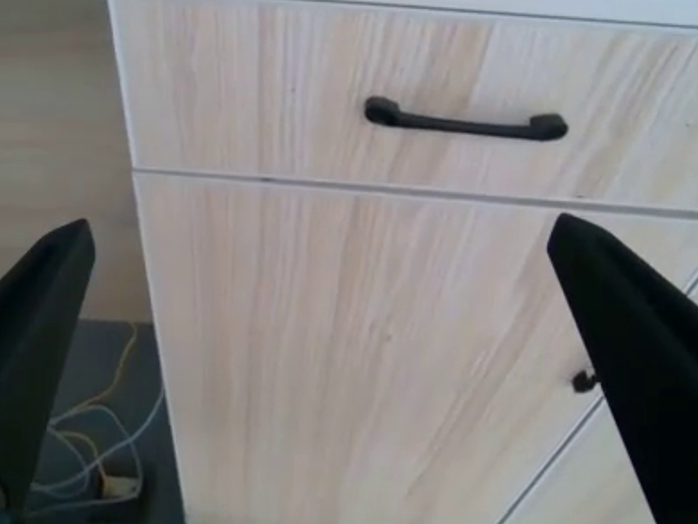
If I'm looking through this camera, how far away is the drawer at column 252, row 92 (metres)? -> around 0.377 metres
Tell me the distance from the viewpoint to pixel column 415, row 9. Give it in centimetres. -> around 34.5 centimetres
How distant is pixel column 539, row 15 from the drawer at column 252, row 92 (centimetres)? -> around 17.7 centimetres
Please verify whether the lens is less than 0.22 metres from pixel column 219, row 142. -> no
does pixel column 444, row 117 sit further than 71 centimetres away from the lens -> no
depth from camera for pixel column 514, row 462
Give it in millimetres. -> around 877 millimetres
